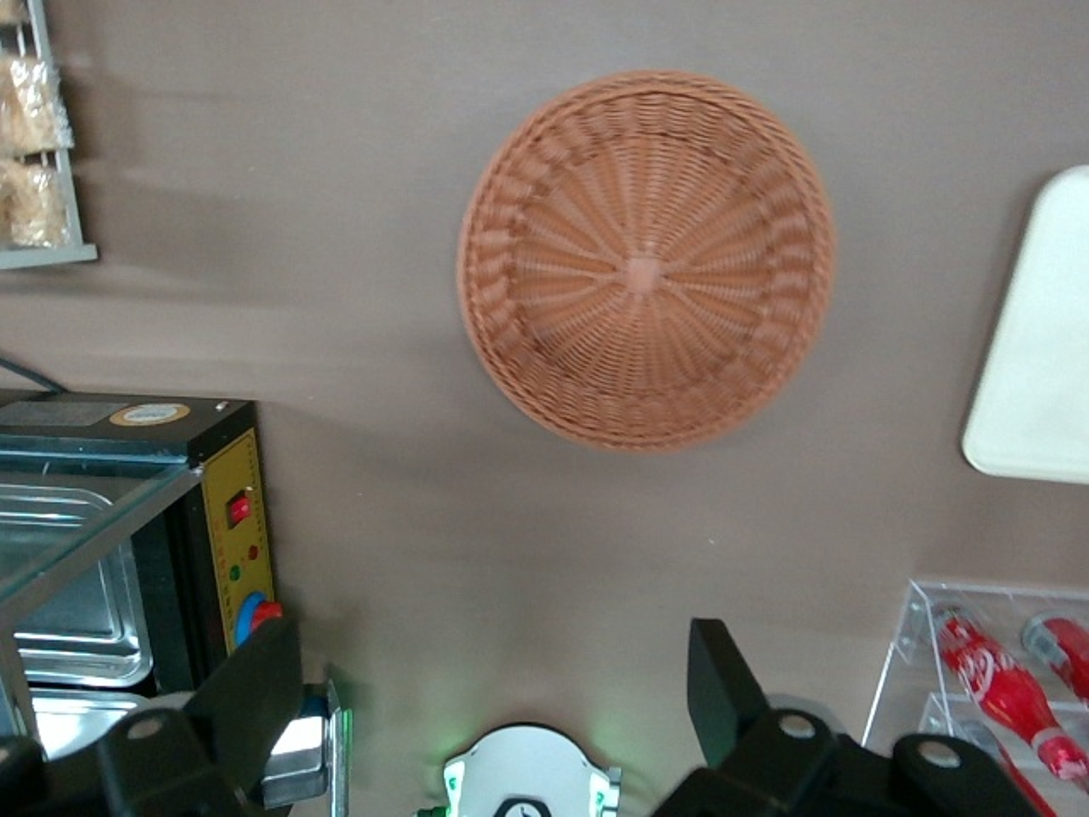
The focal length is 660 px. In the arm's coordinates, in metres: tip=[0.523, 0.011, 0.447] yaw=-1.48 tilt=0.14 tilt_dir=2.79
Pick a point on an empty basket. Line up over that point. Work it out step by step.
Empty basket: pixel (649, 256)
Spot straight below the gripper: (561, 334)
Offset right in the picture ≈ 0.074 m
Offset up in the picture ≈ 0.067 m
Picture right, in the arm's axes = (cos(yaw), sin(yaw)) = (cos(-1.48), sin(-1.48)) = (0.091, -0.996)
Picture up, in the arm's axes = (-sin(yaw), cos(yaw)) = (0.996, 0.091)
Move = offset right × picture right + offset up × picture up = 0.074 × (0.091, -0.996) + 0.067 × (0.996, 0.091) = (0.073, -0.068) m
New position = tip + move = (0.523, 0.011) + (0.073, -0.068) = (0.596, -0.057) m
Distance to move = √(0.073² + (-0.068)²) = 0.100 m
Lined up before the move (within 0.02 m)? 0.100 ≥ 0.02, so no
